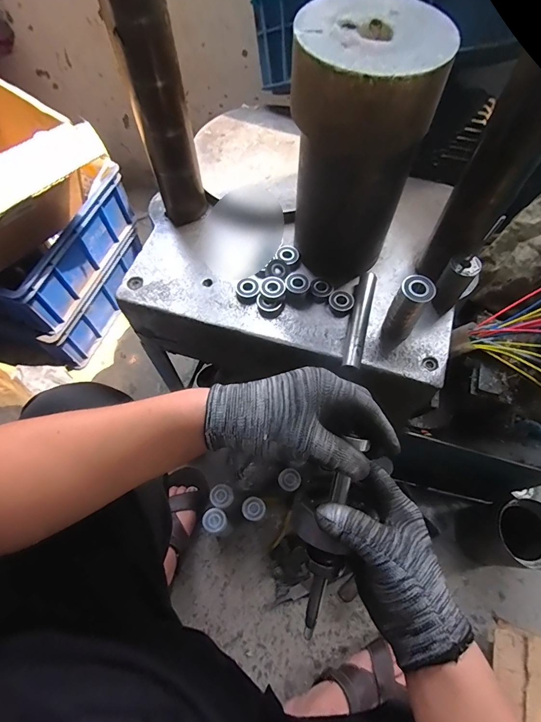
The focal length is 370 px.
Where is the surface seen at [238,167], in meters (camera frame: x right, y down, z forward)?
(-0.049, -0.308, 0.620)

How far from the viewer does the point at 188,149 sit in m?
0.505

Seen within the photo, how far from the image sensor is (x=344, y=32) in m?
0.346

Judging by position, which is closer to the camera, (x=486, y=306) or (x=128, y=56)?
(x=128, y=56)

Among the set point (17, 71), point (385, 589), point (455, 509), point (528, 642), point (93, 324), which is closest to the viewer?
point (385, 589)

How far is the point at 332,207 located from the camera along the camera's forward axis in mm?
445

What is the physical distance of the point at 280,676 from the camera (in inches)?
25.91

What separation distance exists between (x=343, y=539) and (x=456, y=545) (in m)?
0.635

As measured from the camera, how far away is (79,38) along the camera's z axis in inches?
41.08

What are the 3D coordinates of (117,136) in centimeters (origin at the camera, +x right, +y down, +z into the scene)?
(-45.4, -66.5, 117.2)

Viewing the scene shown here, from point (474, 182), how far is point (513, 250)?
0.276 m

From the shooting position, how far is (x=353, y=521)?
269mm

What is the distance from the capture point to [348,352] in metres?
0.458

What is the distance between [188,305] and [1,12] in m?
1.050

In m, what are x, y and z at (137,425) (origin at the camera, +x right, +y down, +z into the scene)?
(-0.106, 0.054, 0.296)

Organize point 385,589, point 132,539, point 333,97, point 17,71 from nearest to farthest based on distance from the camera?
point 385,589
point 333,97
point 132,539
point 17,71

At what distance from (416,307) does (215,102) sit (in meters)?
0.897

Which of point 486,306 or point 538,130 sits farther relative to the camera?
point 486,306

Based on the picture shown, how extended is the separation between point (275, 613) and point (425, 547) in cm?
56.7

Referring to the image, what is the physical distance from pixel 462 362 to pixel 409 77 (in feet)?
1.336

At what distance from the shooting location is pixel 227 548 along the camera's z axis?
2.501 feet

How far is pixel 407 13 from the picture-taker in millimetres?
365
